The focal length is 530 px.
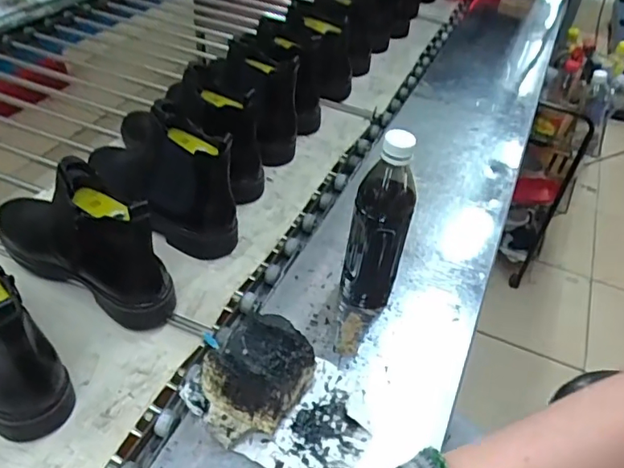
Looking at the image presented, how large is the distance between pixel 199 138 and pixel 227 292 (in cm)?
19.2

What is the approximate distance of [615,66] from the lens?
1.356 meters

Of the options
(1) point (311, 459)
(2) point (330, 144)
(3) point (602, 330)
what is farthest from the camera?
(3) point (602, 330)

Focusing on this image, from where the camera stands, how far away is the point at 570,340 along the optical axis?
1.521m

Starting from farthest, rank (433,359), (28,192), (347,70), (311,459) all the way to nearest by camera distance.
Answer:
1. (347,70)
2. (28,192)
3. (433,359)
4. (311,459)

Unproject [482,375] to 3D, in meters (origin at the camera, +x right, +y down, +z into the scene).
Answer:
(0.499, 0.412, 1.562)

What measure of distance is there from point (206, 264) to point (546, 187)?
118.2 cm

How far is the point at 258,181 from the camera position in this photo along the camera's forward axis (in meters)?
0.775

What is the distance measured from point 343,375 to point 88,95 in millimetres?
761

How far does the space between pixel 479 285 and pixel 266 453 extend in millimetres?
337

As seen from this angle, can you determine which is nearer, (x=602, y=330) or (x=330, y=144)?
(x=330, y=144)

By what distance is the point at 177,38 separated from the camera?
1.255 metres

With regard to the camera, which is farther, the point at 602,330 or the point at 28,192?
the point at 602,330

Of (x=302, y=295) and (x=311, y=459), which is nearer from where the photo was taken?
(x=311, y=459)

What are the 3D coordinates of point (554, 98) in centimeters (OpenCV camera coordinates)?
(57.6, -32.2, 127.0)

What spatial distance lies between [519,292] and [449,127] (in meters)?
0.825

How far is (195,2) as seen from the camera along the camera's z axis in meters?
1.533

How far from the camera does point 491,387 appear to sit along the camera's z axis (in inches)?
61.74

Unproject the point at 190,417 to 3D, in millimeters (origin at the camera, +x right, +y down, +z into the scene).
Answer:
(-114, 174, 506)

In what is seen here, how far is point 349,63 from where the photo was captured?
1031 millimetres

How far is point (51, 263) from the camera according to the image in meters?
0.628

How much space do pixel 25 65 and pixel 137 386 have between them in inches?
31.68

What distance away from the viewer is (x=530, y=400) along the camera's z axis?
155.0 centimetres
